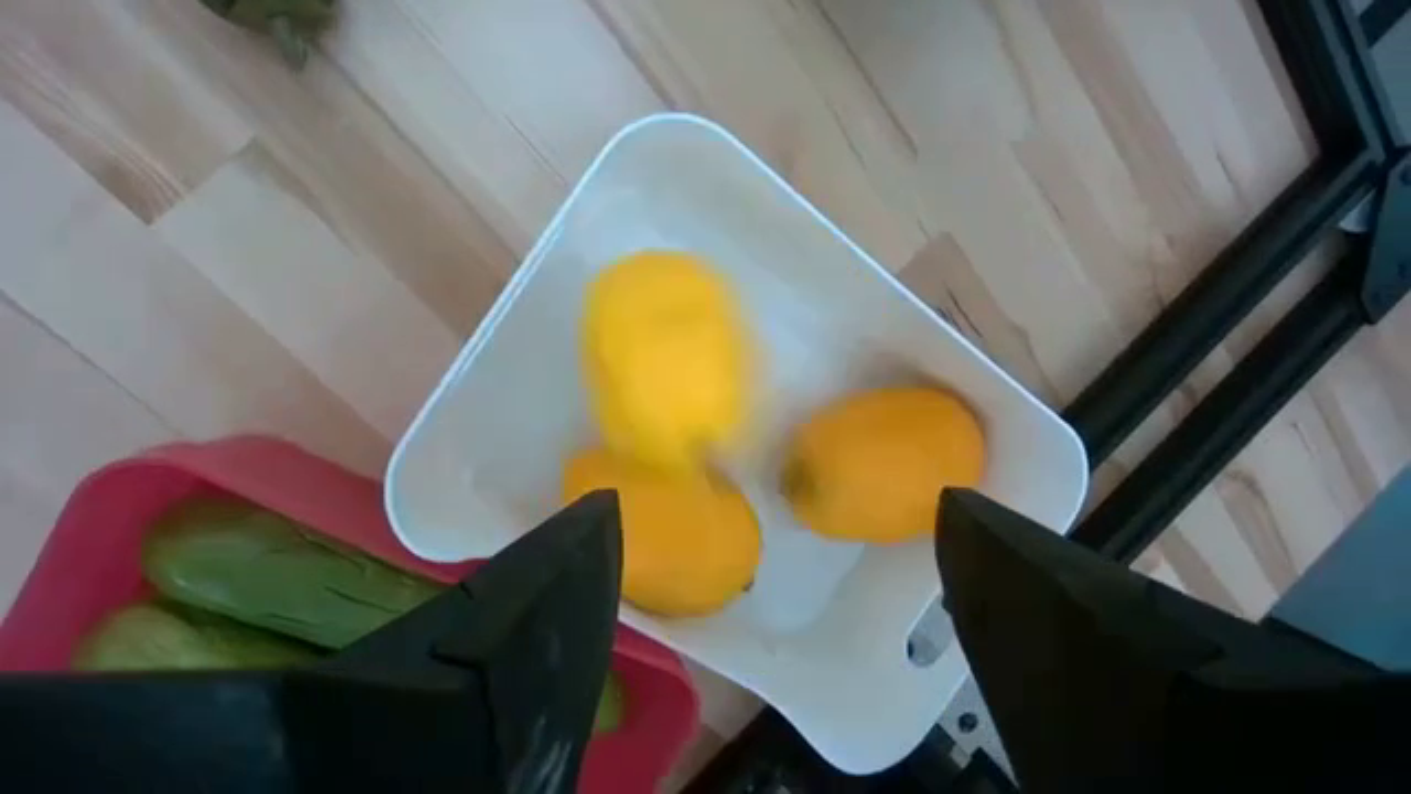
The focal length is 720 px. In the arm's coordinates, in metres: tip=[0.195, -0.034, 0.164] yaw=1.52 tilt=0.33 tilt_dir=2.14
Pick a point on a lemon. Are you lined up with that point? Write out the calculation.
Lemon: pixel (664, 360)
Where the gripper would land: (625, 377)
Gap right in the image ≈ -0.001 m
Gap up in the image ≈ 0.015 m
Image right, in the arm's axes = (cos(yaw), sin(yaw)) = (cos(1.52), sin(1.52)) = (0.051, 0.999)
Image up, in the arm's axes = (-sin(yaw), cos(yaw)) = (-0.999, 0.051)
Move = gap right * image right + gap up * image up = -0.001 * (0.051, 0.999) + 0.015 * (-0.999, 0.051) = (-0.015, 0.000) m
Target = tip + move = (0.195, -0.034) + (-0.015, 0.000) = (0.180, -0.034) m
Length of the move = sqrt((-0.015)^2 + 0.000^2) = 0.015 m
Lined up (within 0.02 m)? 0.015 < 0.02, so yes
